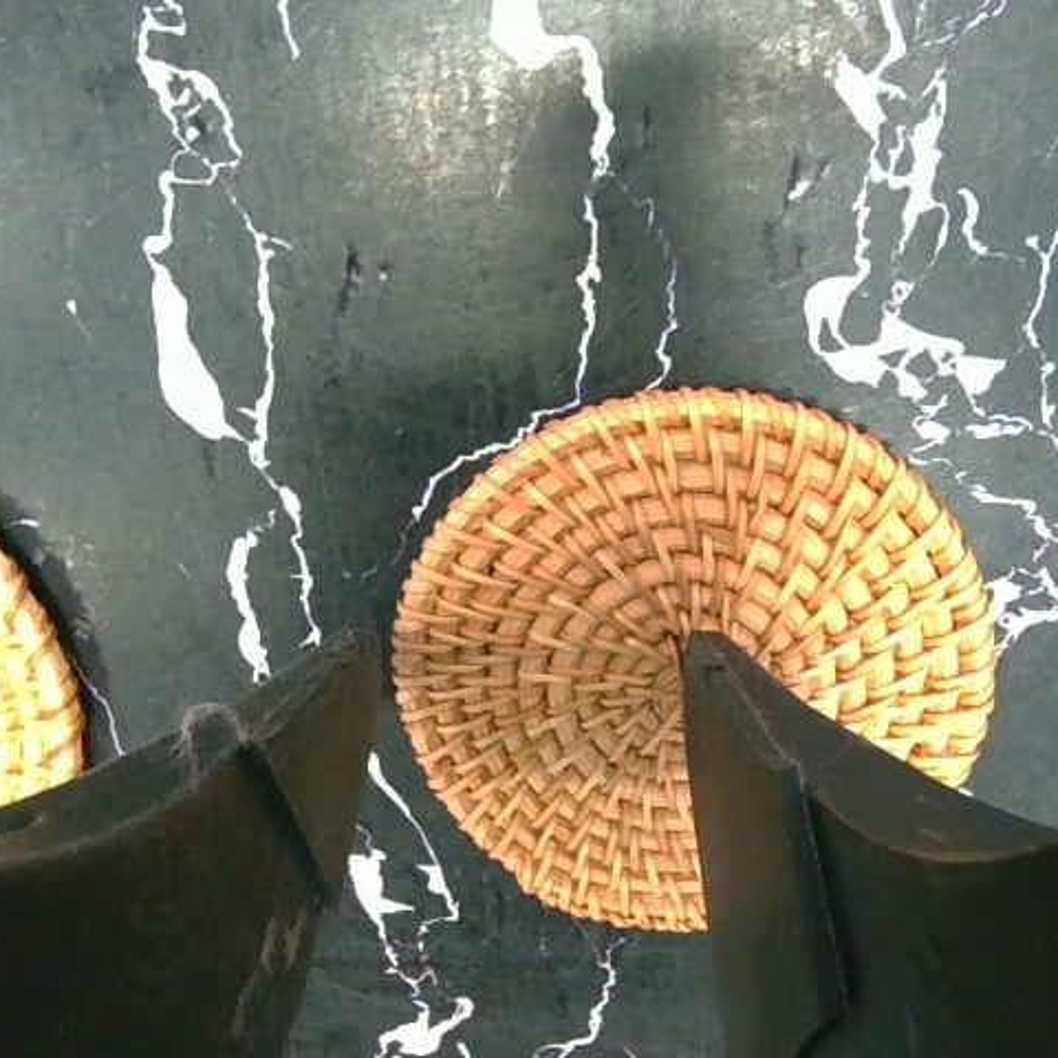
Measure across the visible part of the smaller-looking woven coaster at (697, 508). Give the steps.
Real size: about 9.4 cm
Edge pixels: (432, 786), (935, 502)
Size in pixels = sqrt((935 - 432)^2 + (786 - 502)^2) = 578 px
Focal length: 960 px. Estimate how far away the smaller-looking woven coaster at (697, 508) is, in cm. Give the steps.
Distance = focal length * real size / size in pixels = 960 * 9.4 / 578 = 15.6 cm
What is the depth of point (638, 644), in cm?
15.3
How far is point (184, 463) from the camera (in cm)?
15.2
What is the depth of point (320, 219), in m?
0.138
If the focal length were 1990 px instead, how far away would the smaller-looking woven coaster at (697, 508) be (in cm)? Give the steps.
Distance = focal length * real size / size in pixels = 1990 * 9.4 / 578 = 32.4 cm
